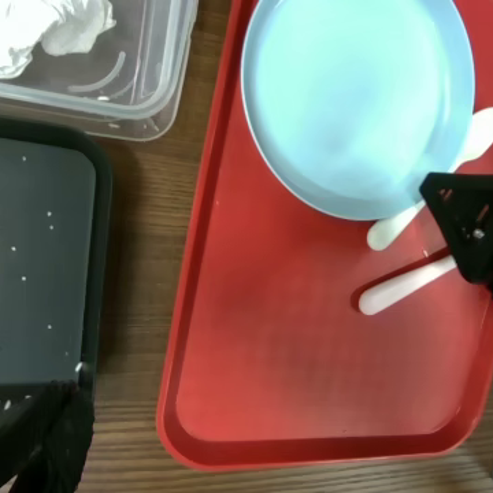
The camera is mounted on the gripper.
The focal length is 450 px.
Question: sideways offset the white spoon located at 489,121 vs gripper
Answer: 15.0 cm to the right

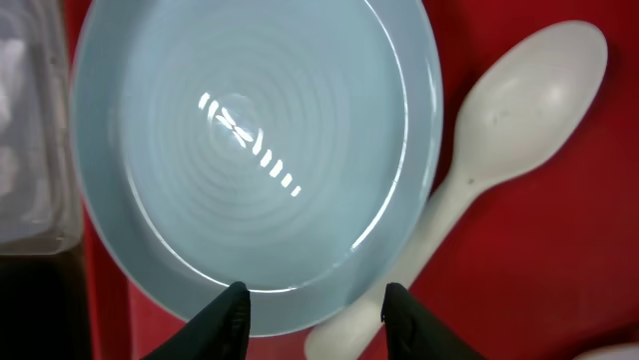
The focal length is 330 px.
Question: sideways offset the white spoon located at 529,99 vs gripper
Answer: 6.7 cm to the right

